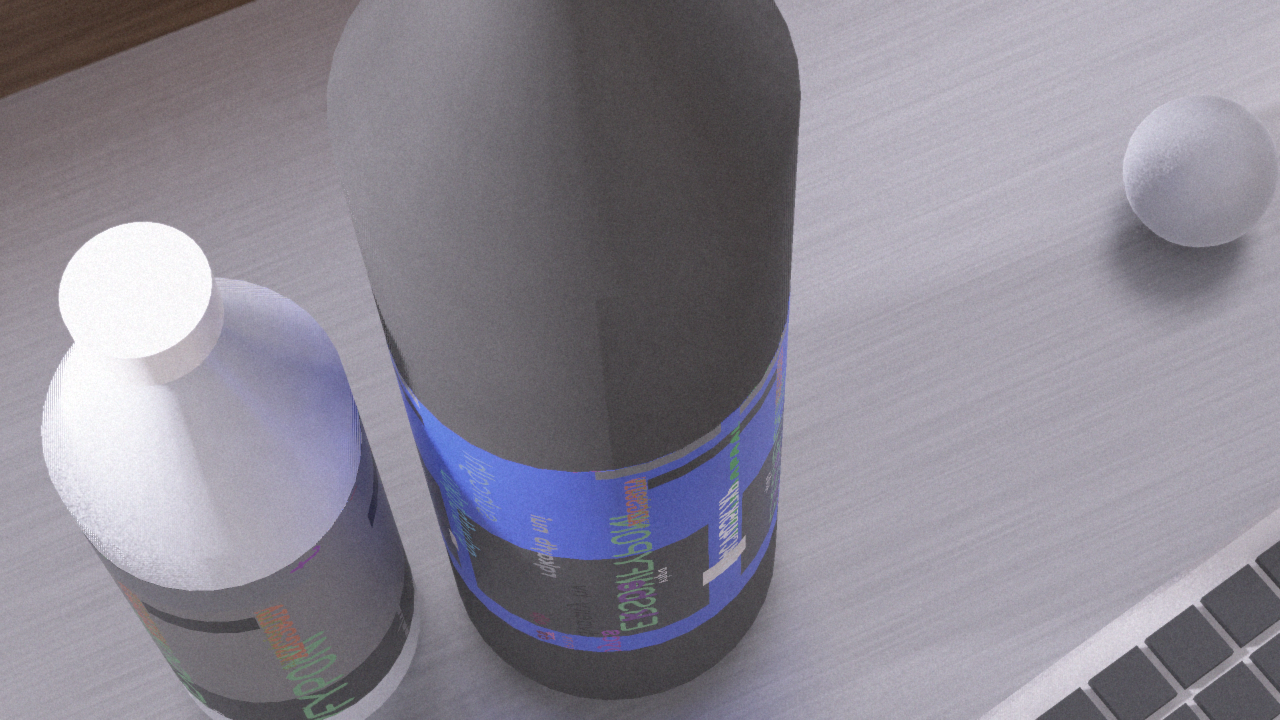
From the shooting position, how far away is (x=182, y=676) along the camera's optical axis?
60.8 cm

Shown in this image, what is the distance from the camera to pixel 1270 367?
67.2 centimetres

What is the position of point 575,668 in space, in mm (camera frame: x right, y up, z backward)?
(-16, -79, -615)

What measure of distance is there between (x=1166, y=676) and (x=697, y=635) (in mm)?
122

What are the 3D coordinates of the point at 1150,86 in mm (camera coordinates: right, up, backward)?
(151, 81, -712)

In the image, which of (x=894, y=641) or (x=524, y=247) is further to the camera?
(x=894, y=641)

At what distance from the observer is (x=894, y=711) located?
0.632 meters

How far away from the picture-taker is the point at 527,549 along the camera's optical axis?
54.3 cm

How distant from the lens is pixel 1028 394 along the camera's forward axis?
67.0cm

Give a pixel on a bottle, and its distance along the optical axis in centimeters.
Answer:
[227,483], 50.1 centimeters

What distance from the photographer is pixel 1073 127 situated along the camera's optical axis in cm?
70.7

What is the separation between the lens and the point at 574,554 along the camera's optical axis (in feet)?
1.770

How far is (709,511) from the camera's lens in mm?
538

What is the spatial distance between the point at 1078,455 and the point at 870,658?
0.272 ft

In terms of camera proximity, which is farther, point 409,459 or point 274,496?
point 409,459

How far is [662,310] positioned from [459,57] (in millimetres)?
65

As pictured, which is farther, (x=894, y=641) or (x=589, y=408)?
(x=894, y=641)

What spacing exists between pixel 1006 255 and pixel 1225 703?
147 millimetres
